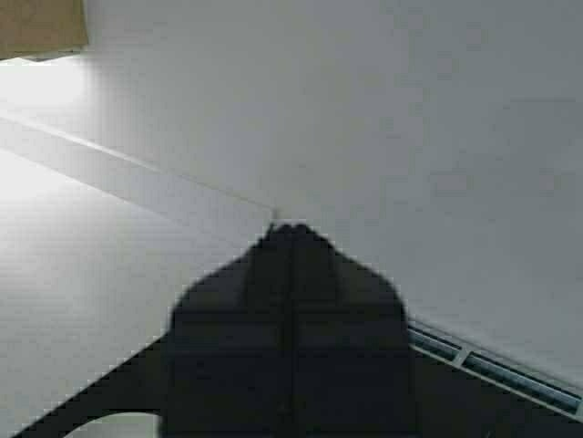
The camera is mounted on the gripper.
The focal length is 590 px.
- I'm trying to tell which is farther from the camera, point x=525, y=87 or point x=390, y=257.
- Point x=390, y=257 is the more distant one.
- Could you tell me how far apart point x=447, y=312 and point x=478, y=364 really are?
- Close to 3.2 inches.
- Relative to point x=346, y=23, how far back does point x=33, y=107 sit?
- 17.3 inches behind.
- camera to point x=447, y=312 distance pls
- I'd say 32.5 inches.
